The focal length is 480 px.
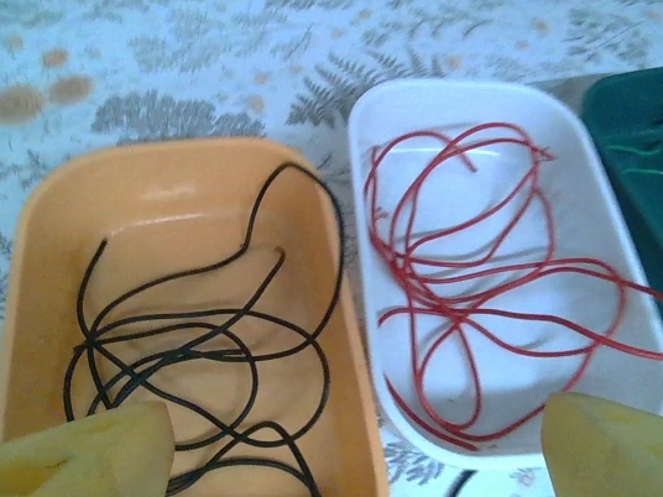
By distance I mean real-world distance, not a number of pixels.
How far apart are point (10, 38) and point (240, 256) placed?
279mm

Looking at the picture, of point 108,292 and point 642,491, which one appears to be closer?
point 642,491

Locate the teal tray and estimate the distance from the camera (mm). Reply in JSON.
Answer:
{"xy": [615, 95], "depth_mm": 356}

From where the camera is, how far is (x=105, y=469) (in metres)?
0.072

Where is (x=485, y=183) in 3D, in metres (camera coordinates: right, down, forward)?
(0.119, -0.050, 0.366)

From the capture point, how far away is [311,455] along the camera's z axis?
26.9cm

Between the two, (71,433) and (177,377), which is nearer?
(71,433)

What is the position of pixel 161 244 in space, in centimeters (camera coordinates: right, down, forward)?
(-11.1, -0.3, 31.9)

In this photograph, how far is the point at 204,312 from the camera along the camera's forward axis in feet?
0.978

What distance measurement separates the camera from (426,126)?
35.7 cm

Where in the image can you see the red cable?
(461, 310)

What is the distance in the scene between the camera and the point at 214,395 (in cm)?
28.1

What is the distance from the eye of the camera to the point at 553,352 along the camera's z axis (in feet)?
0.957

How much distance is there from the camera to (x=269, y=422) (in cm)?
27.2

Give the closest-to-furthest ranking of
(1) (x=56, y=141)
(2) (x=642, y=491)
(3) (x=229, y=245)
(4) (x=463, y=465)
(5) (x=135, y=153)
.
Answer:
(2) (x=642, y=491) → (4) (x=463, y=465) → (5) (x=135, y=153) → (3) (x=229, y=245) → (1) (x=56, y=141)

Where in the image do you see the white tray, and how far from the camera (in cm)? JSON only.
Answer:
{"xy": [443, 108], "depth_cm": 34.5}

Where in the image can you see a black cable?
(183, 344)

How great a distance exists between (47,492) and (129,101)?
36.8cm

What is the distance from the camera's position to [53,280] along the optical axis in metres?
0.266

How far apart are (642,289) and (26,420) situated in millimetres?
321

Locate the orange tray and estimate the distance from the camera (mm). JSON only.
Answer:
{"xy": [41, 226], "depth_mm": 260}

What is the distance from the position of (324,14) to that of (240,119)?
15.0cm
